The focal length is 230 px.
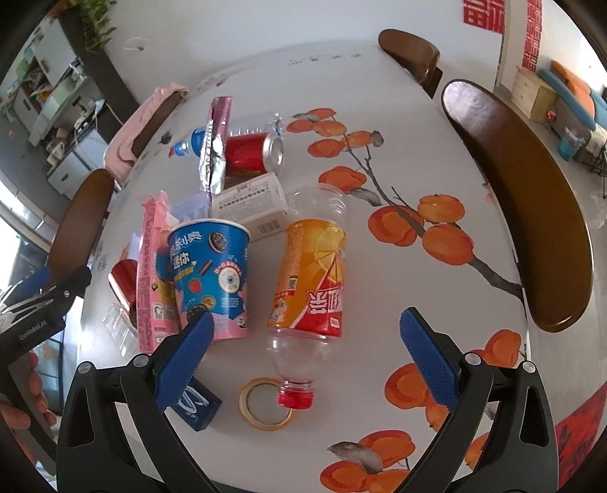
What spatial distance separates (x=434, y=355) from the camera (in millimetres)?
75

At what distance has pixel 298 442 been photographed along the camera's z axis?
17.1 centimetres

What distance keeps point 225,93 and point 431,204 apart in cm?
65.4

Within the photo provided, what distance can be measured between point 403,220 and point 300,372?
20.0 centimetres

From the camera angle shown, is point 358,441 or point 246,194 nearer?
point 358,441

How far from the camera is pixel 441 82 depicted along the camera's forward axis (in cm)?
39.7

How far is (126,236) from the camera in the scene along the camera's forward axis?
1.202 feet

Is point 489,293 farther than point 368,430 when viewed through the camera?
Yes

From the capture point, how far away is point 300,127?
38.4cm

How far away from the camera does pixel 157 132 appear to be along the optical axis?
575mm

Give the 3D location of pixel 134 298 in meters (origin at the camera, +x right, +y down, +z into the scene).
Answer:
(-0.200, 0.059, 0.212)

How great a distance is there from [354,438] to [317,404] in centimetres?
5.3

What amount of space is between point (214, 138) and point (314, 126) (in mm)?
182

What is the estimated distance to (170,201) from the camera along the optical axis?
0.370 metres

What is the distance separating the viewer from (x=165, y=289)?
0.666 feet

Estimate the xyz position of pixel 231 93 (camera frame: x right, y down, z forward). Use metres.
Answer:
(-0.222, -0.450, 0.551)

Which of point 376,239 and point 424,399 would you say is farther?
point 376,239
